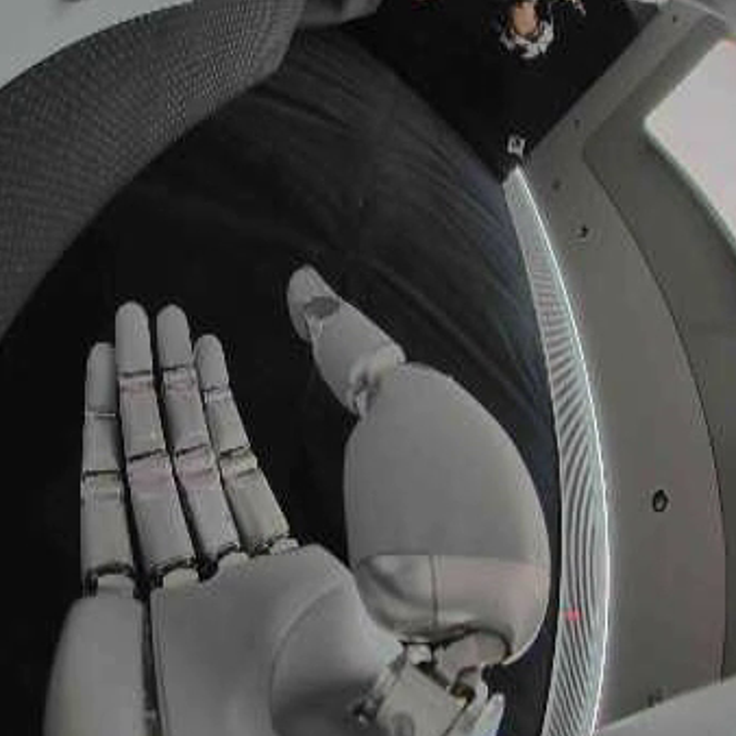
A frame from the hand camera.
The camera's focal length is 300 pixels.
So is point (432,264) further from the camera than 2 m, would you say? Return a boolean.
false
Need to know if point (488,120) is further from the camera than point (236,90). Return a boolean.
true
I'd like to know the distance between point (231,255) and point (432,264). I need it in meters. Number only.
0.95
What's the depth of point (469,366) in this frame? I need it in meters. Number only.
1.31
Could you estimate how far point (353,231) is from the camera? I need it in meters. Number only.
1.06
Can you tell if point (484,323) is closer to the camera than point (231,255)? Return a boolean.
false
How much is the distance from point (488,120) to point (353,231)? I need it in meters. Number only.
2.86
